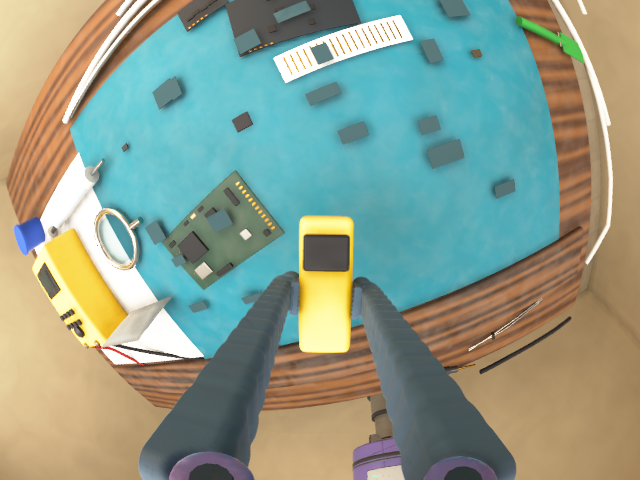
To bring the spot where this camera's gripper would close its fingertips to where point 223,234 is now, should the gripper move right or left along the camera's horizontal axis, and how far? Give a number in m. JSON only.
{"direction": "left", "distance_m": 0.187}

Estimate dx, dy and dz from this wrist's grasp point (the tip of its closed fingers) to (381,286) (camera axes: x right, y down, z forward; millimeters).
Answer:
(115, 25, 176)

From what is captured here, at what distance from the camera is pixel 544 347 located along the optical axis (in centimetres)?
126.3

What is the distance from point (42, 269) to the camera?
0.360 meters

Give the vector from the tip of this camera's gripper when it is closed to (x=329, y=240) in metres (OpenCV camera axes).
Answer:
(0.003, -0.066, -0.038)

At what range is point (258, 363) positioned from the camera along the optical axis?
0.308 feet

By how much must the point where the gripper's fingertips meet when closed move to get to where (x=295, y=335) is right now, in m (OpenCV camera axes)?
(-0.063, 0.153, 0.242)

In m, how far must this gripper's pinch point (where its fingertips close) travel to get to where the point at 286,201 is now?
0.186

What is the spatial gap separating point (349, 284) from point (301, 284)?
0.053 m

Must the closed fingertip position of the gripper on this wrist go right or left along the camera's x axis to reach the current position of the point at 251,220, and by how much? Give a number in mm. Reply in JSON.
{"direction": "left", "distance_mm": 127}

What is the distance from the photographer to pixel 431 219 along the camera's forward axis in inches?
16.16

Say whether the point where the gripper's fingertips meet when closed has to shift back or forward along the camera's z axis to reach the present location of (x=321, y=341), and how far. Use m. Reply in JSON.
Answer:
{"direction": "back", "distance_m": 0.029}

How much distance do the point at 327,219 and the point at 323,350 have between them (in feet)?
0.494

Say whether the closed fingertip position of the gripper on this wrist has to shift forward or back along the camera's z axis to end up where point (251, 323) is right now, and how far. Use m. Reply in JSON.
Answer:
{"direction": "back", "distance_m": 0.162}

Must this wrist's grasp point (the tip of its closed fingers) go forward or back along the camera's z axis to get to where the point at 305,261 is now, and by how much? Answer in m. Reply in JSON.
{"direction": "back", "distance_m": 0.037}

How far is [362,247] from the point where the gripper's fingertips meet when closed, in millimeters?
168

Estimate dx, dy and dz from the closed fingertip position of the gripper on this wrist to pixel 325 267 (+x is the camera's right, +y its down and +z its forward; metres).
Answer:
(-0.001, -0.038, -0.038)

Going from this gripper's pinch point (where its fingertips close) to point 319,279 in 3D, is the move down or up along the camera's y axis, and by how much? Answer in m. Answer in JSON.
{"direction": "up", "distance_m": 0.023}

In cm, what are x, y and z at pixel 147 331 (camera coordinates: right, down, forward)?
(-52.1, 27.6, 58.5)
